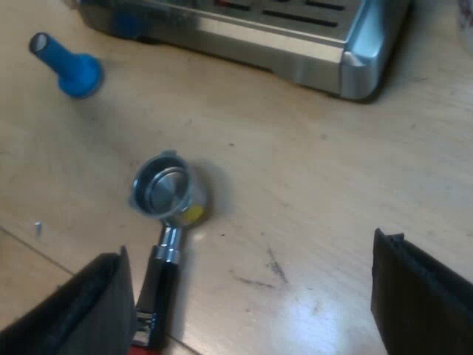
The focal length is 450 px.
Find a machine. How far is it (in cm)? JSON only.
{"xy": [295, 44], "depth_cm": 36.3}
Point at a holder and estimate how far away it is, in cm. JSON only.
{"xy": [168, 194], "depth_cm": 40.1}
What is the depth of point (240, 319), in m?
0.365
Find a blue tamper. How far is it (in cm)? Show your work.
Pixel: (72, 68)
Opposite edges: (30, 50), (100, 85)
Size in the image = √((100 - 30)² + (85 - 50)²) = 78 px
Real size ≈ 7.5 cm
Depth = focal length · real size / size in the image = 450 · 7.5 / 78 = 43.3 cm
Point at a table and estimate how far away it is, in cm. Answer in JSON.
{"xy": [318, 170], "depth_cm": 38.2}
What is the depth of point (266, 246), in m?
0.376
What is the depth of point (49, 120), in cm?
49.7
